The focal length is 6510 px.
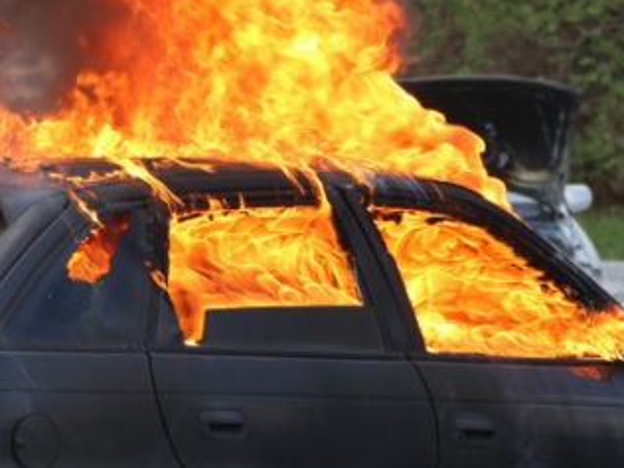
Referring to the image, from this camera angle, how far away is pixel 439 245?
731 inches

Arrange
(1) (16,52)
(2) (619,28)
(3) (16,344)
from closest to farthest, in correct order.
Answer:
(3) (16,344), (1) (16,52), (2) (619,28)

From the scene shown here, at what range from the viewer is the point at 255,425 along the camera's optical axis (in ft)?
56.3

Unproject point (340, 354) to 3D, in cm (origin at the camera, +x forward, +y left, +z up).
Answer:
(1761, -8, -33)

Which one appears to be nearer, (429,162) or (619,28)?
(429,162)

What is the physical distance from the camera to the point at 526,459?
1821 cm

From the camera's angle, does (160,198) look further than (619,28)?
No

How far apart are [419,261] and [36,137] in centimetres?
114

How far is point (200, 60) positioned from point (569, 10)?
160ft

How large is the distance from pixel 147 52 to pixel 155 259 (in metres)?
2.08

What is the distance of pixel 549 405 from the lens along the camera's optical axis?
18403 millimetres

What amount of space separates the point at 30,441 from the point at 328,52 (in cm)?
352

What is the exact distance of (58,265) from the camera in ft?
54.9

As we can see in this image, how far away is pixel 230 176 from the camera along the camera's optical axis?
1763 centimetres

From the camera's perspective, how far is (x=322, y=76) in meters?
19.5

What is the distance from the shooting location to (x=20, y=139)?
60.1 ft

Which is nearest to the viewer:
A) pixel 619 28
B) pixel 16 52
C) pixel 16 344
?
pixel 16 344

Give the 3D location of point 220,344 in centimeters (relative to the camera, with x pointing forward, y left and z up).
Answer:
(1723, 24, -29)

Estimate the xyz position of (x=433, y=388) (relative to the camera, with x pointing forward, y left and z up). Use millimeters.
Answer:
(17865, -333, -422)

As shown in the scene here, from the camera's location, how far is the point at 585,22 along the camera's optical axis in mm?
68251

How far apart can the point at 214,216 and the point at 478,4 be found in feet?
169

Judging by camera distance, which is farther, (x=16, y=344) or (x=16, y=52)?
(x=16, y=52)

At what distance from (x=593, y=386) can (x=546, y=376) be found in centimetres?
25
